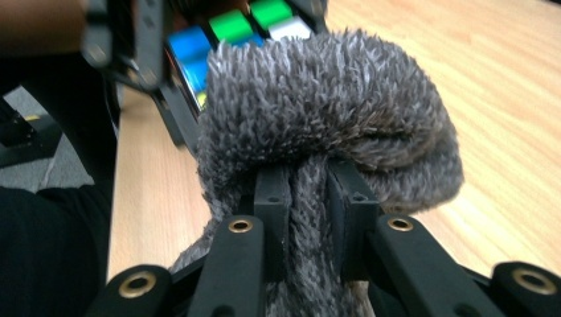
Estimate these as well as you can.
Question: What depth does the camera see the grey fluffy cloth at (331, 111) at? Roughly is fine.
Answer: 8 centimeters

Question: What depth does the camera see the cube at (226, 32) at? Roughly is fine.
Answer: 12 centimeters

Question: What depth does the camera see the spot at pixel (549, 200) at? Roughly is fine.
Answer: 20 centimeters

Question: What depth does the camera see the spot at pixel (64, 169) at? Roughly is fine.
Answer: 111 centimeters

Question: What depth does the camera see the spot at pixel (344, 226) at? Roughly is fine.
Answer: 7 centimeters

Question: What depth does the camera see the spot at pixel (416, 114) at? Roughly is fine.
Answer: 9 centimeters

